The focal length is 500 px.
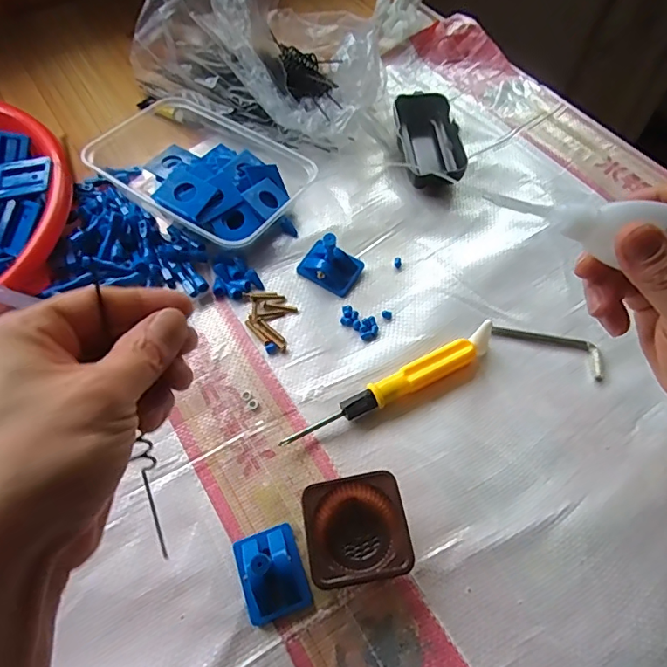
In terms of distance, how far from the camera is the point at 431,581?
274 mm

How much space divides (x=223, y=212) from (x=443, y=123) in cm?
23.0

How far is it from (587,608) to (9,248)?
0.467 m

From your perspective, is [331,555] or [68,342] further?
[331,555]

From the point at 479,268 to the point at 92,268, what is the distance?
297 mm

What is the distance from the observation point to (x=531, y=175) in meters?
0.451

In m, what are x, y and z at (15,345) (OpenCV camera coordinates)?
(-0.117, 0.004, 0.182)

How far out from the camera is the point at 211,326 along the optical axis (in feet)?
1.207

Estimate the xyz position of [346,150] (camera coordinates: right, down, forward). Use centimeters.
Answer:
(1.2, -17.3, 46.9)

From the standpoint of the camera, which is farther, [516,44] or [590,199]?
[516,44]

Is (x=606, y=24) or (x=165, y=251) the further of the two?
(x=606, y=24)

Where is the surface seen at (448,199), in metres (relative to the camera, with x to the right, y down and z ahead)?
(0.100, -0.117, 0.432)

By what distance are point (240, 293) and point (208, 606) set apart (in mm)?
207

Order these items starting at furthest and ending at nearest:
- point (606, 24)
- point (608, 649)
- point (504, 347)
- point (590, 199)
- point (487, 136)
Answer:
1. point (606, 24)
2. point (487, 136)
3. point (590, 199)
4. point (504, 347)
5. point (608, 649)

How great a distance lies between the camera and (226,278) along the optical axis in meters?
0.386

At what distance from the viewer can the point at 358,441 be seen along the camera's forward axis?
31.9 centimetres

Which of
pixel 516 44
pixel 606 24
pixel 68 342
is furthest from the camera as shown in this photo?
pixel 516 44

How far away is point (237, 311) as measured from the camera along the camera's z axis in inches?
14.61

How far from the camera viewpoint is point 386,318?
0.368 metres

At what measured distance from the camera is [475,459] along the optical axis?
311mm

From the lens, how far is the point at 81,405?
171mm

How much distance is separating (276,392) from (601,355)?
228mm

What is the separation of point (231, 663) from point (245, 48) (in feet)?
1.470
